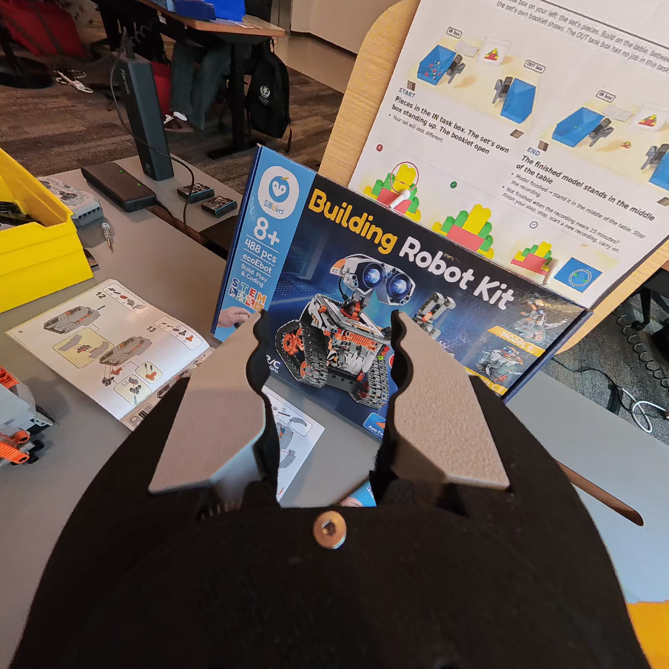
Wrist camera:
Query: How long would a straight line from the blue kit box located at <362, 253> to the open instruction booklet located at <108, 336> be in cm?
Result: 32.6 centimeters
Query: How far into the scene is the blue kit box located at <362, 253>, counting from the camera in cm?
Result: It's 26.2 centimeters away.
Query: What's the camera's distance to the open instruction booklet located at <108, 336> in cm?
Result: Roughly 34.7 centimeters from the viewpoint.
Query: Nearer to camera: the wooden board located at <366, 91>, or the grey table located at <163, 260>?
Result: The wooden board is closer to the camera.
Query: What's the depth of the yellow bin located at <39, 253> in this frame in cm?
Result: I'd estimate 32.3 centimeters.
